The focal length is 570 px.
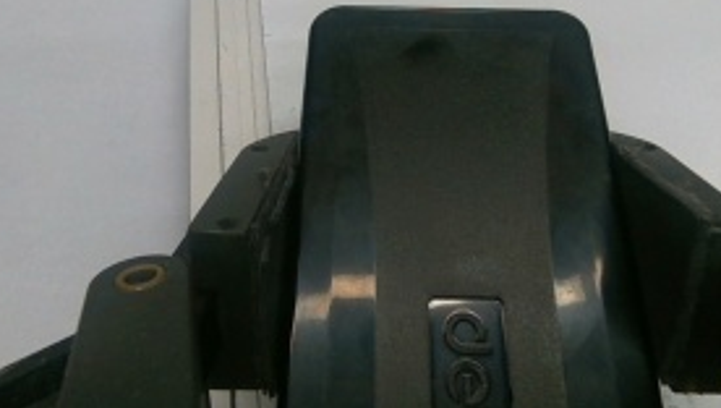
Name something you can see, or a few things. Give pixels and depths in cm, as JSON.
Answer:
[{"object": "board eraser", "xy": [453, 194], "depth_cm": 8.1}]

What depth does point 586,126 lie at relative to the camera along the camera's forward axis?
8.8 centimetres

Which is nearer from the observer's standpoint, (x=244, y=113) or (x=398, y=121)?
(x=398, y=121)

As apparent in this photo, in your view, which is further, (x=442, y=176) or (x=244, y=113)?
(x=244, y=113)

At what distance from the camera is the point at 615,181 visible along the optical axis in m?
0.085

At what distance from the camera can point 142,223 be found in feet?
0.406

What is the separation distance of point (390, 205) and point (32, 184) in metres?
0.091

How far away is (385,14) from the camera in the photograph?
0.316ft

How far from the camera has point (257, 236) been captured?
0.069 metres

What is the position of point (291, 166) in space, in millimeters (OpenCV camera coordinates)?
(-11, -6, 90)

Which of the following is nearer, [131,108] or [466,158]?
[466,158]

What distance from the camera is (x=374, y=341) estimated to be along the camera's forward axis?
0.073 m

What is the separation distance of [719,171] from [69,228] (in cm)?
13.9

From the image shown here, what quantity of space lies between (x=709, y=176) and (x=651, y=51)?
33 mm

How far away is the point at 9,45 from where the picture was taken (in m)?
0.145

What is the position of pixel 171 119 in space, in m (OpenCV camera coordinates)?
(-0.044, -0.020, 0.134)

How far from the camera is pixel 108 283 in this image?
0.067 m
